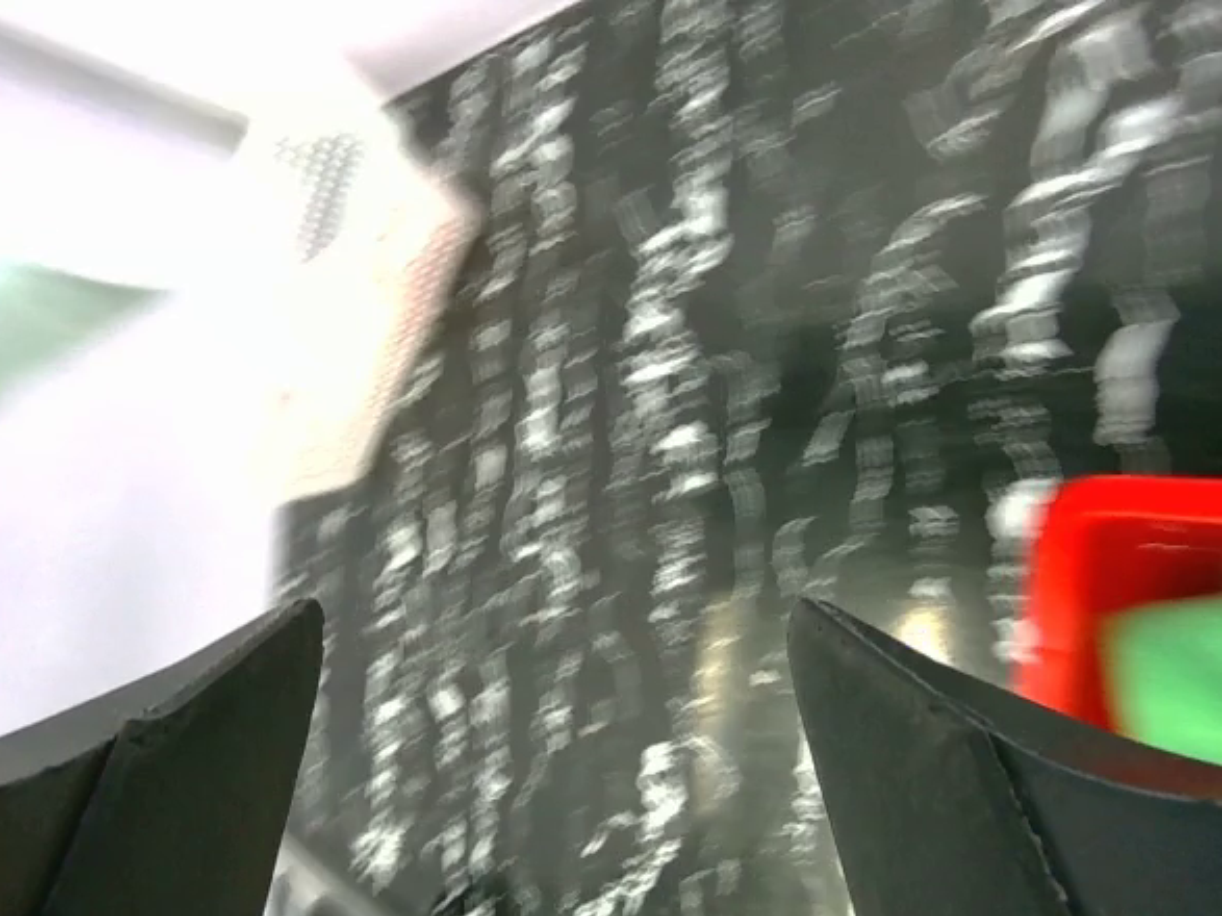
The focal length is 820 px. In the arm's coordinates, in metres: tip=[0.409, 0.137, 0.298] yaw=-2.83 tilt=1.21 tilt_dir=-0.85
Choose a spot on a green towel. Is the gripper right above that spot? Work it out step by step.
Green towel: at (1164, 646)
Spot straight below the gripper: (1047, 624)
Error right in the picture ≈ 0.050 m
Error up in the picture ≈ -0.009 m
Picture right, in the arm's axes = (cos(yaw), sin(yaw)) = (cos(-2.83), sin(-2.83)) = (-0.952, -0.307)
Picture up, in the arm's axes = (-sin(yaw), cos(yaw)) = (0.307, -0.952)
Move = error right × picture right + error up × picture up = 0.050 × (-0.952, -0.307) + (-0.009) × (0.307, -0.952) = (-0.050, -0.007) m
Target = tip + move = (0.409, 0.137) + (-0.050, -0.007) = (0.359, 0.130) m
Length of the move = √((-0.050)² + (-0.007)²) = 0.050 m
Lined up (within 0.02 m)? 0.050 ≥ 0.02, so no
